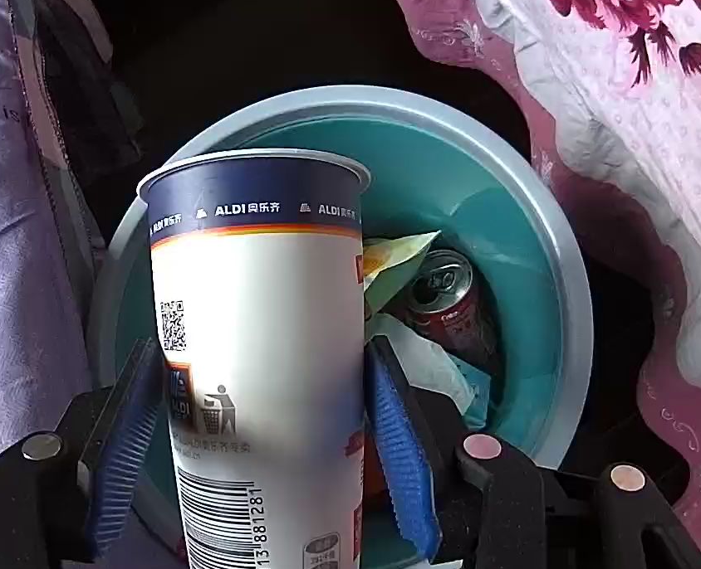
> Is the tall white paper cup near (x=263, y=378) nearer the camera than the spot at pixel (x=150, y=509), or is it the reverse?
the tall white paper cup near (x=263, y=378)
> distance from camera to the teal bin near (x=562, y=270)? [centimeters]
around 19.0 centimeters
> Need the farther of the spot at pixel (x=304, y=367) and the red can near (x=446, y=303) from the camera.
the red can near (x=446, y=303)
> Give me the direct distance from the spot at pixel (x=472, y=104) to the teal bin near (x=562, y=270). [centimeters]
around 60.6 centimeters
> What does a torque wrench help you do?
It helps you tighten a bolt or nut to a chosen amount of turning force.
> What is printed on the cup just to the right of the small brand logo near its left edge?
There is a symbol of a figure putting litter into a bin.
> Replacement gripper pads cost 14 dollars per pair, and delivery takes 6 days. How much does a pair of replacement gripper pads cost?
14 dollars per pair
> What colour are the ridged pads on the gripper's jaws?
The ridged pads are blue.
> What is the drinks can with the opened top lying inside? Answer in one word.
Bin
